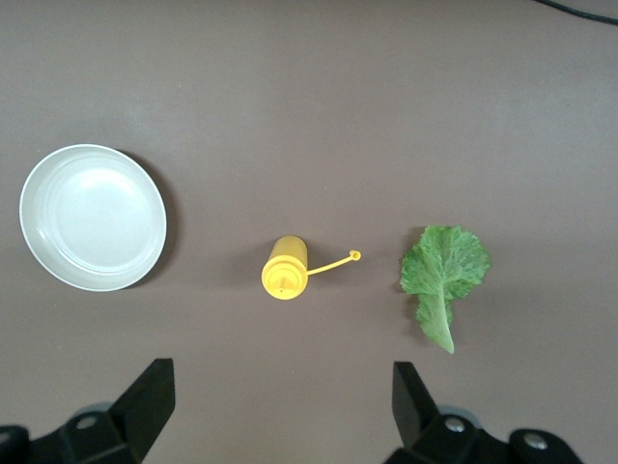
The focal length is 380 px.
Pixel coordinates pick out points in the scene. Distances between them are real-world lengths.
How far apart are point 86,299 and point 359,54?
51.4 centimetres

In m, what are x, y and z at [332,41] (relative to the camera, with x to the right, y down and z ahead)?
(0.027, -0.246, 0.475)

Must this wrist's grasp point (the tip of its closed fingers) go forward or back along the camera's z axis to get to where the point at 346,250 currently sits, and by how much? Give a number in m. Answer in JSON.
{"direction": "forward", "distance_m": 0.360}

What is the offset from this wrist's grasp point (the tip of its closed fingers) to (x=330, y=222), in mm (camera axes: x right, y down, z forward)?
(37, -75, 353)

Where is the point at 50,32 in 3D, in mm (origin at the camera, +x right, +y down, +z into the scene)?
(-338, -261, 480)

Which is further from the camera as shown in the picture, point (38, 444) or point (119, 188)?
point (119, 188)

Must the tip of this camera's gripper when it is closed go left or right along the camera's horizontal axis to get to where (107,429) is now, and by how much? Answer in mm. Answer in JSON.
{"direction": "left", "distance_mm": 47}

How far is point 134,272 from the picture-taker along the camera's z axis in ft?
1.705

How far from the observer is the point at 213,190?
51.2 centimetres

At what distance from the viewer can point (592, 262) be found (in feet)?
1.694

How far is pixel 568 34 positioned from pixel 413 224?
30.4 cm

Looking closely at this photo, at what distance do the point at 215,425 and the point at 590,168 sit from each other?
65.3 centimetres

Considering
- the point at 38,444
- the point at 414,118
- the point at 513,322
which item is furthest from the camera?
the point at 513,322

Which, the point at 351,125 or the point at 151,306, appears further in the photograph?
the point at 151,306

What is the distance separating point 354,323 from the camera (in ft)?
1.779

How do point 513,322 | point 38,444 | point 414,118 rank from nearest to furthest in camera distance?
1. point 38,444
2. point 414,118
3. point 513,322

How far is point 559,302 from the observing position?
52.8 cm

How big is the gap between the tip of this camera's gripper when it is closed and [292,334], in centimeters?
39.4

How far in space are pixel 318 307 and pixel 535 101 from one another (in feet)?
1.314

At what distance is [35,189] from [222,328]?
315 mm

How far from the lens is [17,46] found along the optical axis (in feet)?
1.588

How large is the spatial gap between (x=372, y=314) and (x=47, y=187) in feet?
1.579

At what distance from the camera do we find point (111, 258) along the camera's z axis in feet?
1.727

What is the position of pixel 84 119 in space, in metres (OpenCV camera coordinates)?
(-0.306, -0.154, 0.498)

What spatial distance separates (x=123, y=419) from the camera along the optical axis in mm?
112

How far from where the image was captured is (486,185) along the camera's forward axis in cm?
50.2
